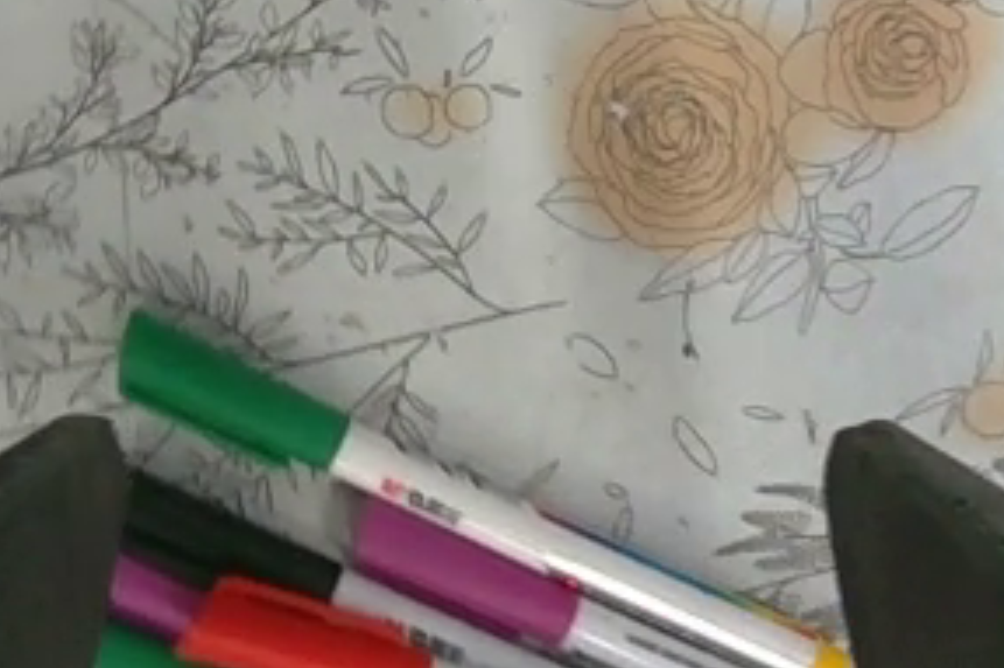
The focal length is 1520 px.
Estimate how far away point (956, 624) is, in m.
0.112
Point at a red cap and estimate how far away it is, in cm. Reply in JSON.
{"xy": [274, 638], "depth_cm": 25.0}
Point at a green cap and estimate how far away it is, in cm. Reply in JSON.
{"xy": [183, 375], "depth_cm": 25.7}
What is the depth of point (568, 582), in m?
0.266
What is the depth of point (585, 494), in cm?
27.4
